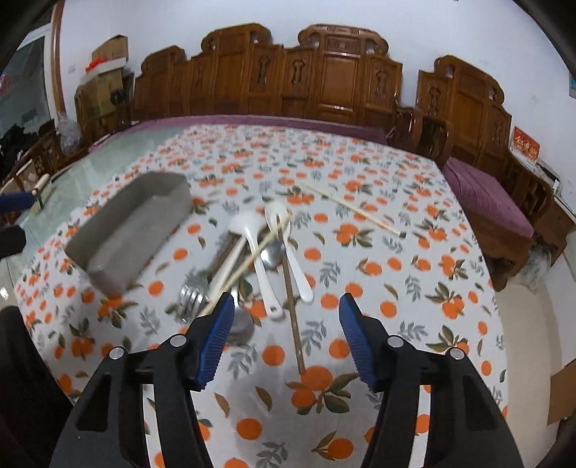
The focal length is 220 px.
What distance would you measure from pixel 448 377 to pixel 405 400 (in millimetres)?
22

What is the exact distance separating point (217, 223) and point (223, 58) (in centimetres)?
145.1

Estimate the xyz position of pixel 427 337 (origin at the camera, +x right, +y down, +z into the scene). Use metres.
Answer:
(0.154, 0.104, 0.191)

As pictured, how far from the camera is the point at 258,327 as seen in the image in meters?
0.20

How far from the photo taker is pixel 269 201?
349 mm

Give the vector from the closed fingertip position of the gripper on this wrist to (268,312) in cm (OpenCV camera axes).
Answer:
(-2.0, 3.2, 8.4)

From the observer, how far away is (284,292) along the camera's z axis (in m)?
0.23

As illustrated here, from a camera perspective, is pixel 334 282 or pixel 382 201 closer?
pixel 334 282

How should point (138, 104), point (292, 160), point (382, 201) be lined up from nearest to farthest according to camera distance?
point (382, 201)
point (292, 160)
point (138, 104)

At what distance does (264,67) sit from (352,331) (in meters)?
1.47

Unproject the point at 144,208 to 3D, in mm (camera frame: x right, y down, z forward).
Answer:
(-253, -61, 332)

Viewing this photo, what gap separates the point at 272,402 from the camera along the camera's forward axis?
153 millimetres

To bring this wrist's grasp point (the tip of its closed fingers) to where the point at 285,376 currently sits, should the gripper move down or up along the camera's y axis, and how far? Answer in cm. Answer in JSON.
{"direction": "down", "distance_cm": 8.1}

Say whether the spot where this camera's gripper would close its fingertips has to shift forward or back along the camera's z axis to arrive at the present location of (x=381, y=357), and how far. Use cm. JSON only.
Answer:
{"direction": "back", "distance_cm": 6.1}

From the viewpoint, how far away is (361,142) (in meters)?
0.58

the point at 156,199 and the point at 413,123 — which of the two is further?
the point at 413,123

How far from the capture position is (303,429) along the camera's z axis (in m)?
0.14

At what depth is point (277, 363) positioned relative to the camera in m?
0.18

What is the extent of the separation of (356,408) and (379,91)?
4.408 ft

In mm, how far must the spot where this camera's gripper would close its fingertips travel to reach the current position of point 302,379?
94

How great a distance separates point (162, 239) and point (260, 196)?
0.563 ft

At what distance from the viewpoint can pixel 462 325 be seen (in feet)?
0.64

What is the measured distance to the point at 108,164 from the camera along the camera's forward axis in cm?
52.1

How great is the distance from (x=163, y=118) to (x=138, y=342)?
1813 mm

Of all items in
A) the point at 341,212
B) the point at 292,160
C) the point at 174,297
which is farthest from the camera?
the point at 292,160

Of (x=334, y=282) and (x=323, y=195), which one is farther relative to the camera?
(x=323, y=195)

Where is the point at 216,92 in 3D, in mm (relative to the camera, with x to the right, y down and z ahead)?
(-469, -1009, 1186)
